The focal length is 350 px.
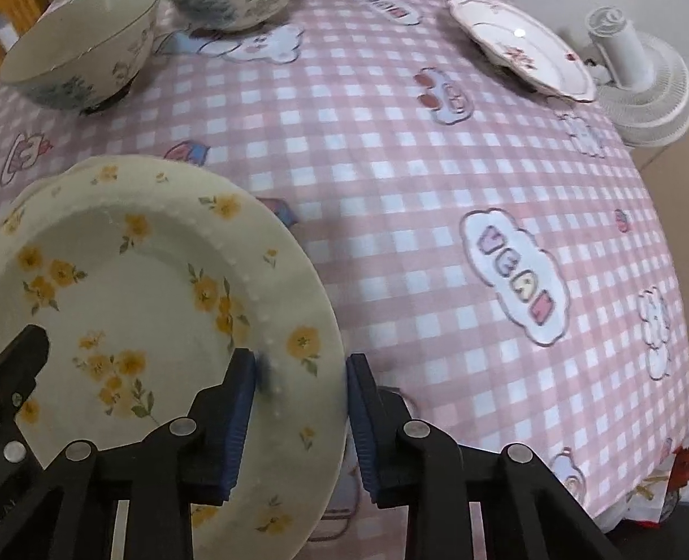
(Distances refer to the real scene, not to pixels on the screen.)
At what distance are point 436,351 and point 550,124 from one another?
240 millimetres

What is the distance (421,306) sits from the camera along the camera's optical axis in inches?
7.03

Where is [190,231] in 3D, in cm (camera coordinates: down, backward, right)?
(-1.7, -11.0, -5.2)

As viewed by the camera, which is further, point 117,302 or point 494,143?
point 494,143

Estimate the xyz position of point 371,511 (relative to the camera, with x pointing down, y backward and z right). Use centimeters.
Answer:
(11.1, -14.2, 1.7)

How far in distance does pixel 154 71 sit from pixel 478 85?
0.27 m

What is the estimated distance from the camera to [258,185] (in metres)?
0.19

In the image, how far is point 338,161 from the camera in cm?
19.9

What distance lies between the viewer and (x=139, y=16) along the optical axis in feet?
0.43

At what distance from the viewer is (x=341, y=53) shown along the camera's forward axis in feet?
0.77

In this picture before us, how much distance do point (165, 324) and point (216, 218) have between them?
0.05 metres

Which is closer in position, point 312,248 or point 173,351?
point 173,351

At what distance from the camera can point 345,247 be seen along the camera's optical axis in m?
0.18

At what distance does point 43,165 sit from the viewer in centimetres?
16.7

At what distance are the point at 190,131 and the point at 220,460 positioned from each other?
19.8 cm

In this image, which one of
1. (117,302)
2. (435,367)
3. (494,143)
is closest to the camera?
(117,302)

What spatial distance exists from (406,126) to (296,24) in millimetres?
148

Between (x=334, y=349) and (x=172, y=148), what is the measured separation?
0.545 ft

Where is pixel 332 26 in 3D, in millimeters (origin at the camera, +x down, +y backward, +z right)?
(-222, -248, -3)

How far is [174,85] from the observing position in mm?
203

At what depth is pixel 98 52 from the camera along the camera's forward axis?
12.4 cm

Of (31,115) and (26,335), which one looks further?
(31,115)

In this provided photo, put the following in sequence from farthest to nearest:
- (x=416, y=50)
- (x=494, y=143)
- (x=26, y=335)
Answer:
(x=416, y=50), (x=494, y=143), (x=26, y=335)
